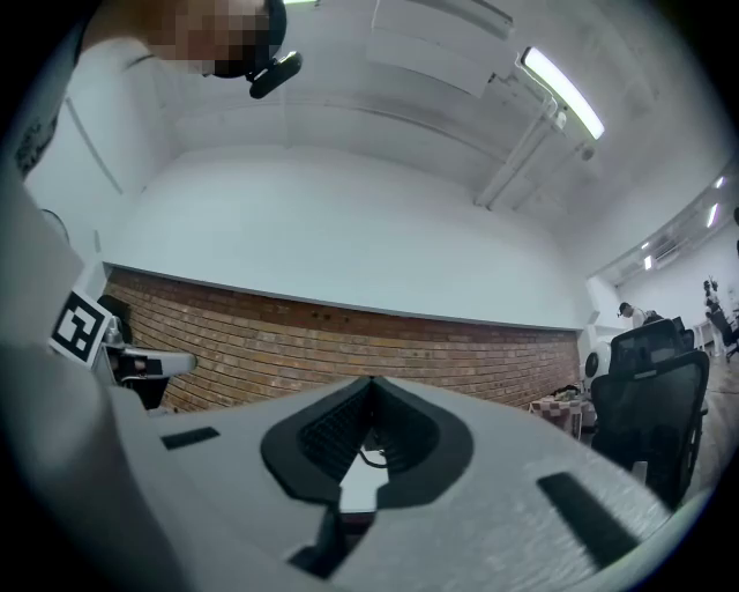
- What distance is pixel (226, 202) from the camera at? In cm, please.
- 105.5 cm
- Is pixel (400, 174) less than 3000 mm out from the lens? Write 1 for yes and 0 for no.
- 1
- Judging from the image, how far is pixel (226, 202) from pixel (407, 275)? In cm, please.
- 149.1 cm
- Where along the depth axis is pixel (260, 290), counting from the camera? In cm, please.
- 87.4 cm
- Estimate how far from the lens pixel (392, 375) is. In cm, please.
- 95.7 cm
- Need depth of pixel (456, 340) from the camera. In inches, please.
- 44.0 in
